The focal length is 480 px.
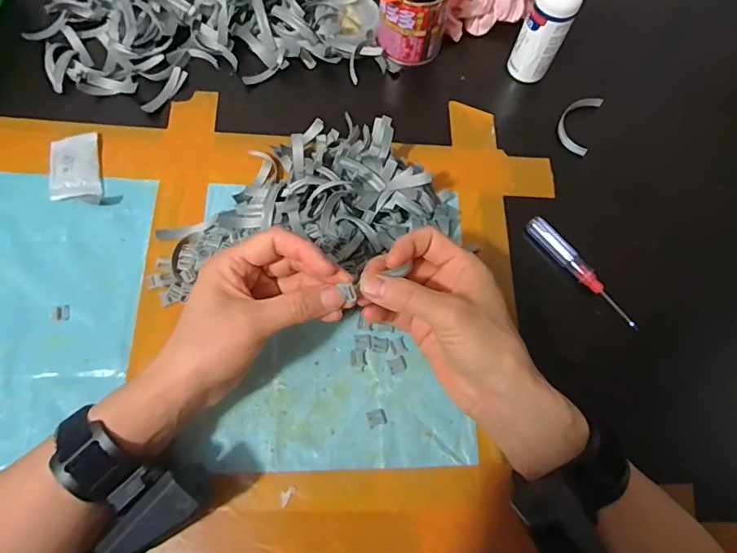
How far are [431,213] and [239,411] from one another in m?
0.217

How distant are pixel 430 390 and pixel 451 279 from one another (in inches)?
3.75

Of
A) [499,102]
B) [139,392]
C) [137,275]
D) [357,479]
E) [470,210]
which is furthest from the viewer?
[499,102]

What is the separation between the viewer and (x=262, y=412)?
35.3 centimetres

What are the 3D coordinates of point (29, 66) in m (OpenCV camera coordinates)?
(-0.315, -0.195, 0.443)

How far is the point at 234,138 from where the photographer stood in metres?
0.438

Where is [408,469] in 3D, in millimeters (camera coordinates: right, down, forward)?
(29, 140, 347)

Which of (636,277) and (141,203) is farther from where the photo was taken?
(636,277)

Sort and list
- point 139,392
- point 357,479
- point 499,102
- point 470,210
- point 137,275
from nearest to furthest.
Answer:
point 139,392 → point 357,479 → point 137,275 → point 470,210 → point 499,102

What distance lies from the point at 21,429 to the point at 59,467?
3.62 inches

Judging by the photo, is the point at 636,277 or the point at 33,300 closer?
the point at 33,300

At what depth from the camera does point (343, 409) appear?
359 millimetres

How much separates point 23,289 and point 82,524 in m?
0.193

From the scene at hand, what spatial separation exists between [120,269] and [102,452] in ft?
0.528

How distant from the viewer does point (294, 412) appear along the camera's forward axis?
356 mm

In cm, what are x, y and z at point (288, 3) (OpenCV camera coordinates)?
(-8.0, -27.1, 47.3)

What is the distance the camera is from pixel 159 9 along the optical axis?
469 mm

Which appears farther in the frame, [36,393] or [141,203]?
[141,203]

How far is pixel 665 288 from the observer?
1.751 feet

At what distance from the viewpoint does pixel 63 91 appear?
1.457 feet

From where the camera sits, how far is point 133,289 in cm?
37.9

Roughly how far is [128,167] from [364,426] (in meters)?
0.302

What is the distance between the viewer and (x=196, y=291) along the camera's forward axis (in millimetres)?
298
